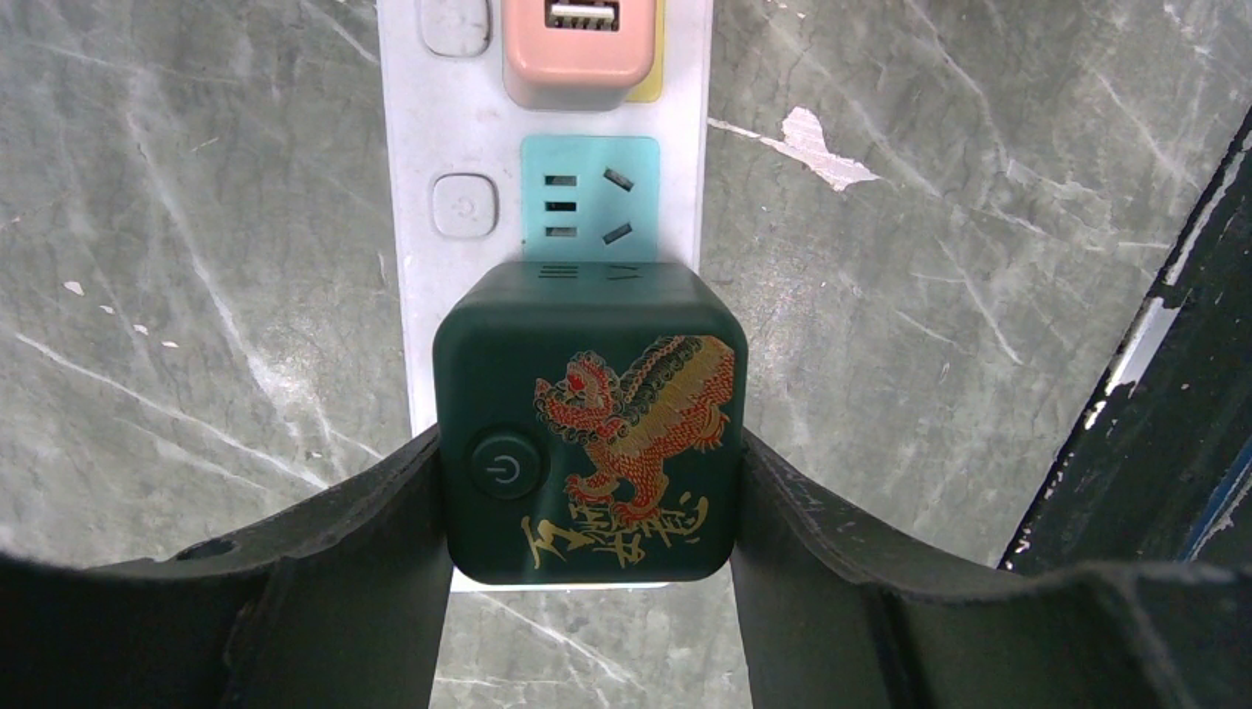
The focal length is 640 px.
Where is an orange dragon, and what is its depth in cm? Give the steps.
Location: (645, 414)
Edge pixels: (632, 365), (659, 512)
Size in the image = √((659 − 632)² + (512 − 365)²) = 149 px
Physical size ≈ 2.8 cm
Depth = focal length × physical size ÷ size in the image = 640 × 2.8 ÷ 149 = 12.0 cm
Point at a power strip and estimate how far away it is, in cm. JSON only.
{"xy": [458, 126], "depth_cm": 15.2}
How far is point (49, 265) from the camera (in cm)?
18.6
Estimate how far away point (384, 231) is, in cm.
18.8
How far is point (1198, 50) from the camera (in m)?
0.185
